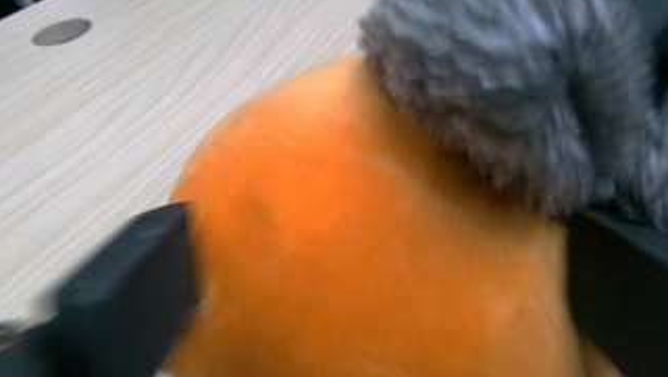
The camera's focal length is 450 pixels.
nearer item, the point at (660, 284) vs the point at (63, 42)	The point at (660, 284)
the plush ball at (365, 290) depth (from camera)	0.084 m
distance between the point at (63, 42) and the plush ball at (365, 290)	0.403 m
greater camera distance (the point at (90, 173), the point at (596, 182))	The point at (90, 173)
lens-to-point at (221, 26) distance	0.373 m
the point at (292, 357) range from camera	0.080 m
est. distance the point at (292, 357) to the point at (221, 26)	0.346 m
